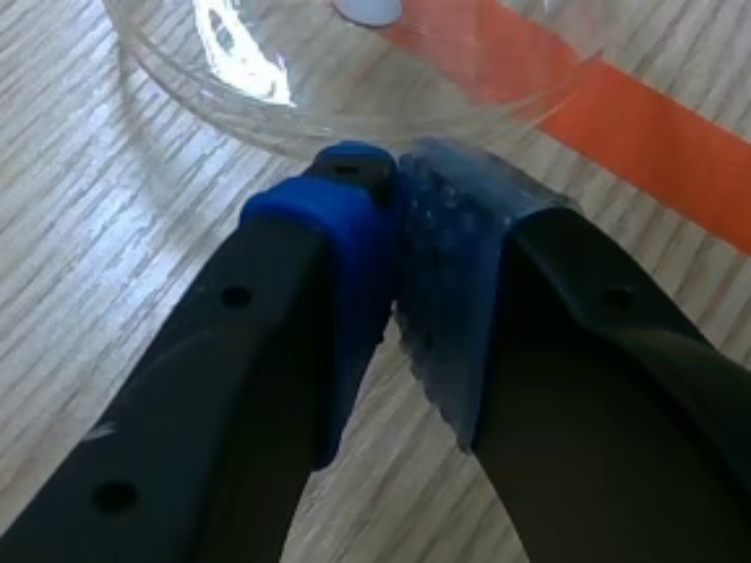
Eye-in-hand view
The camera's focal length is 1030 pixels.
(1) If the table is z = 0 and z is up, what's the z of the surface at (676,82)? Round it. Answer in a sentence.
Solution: Its height is 0 centimetres.
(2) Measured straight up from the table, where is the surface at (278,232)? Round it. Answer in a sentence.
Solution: Its height is 6 centimetres.
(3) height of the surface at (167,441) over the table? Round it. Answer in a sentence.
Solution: It's 8 centimetres up.
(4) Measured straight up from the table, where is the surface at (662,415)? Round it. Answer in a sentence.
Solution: Its height is 7 centimetres.
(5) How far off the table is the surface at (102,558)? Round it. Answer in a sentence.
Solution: It's 8 centimetres up.
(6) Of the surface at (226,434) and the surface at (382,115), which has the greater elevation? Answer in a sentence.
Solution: The surface at (226,434) is higher.
